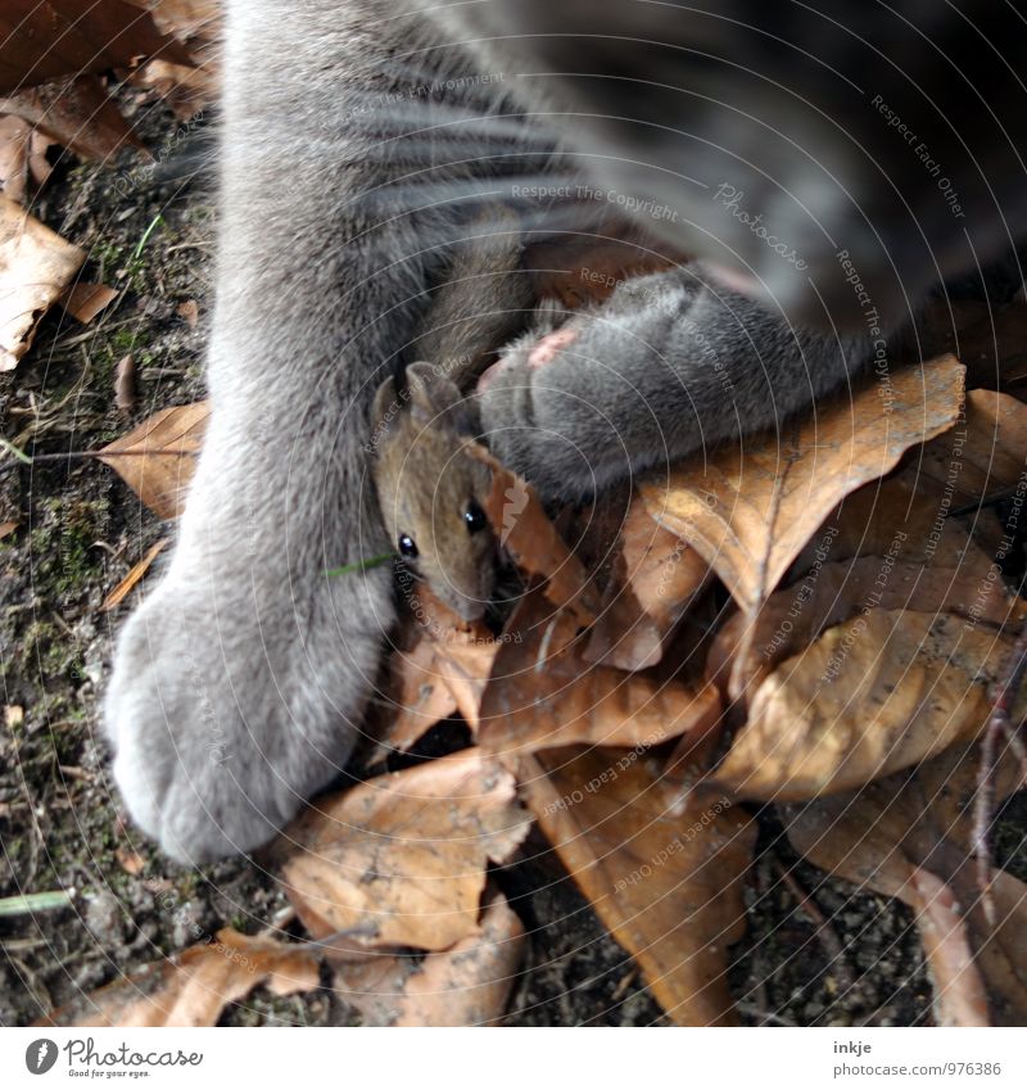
Which is farther from the spot the photo was taken from, pixel <755, 12> or the curled dry leaf near <800, 478>?
Answer:
curled dry leaf near <800, 478>
Report the depth value at the brown mouse near <434, 487>. In inches, please.
Answer:
6.9
What's the distance from my viewpoint to pixel <779, 28>? In inches, please.
Answer:
5.9
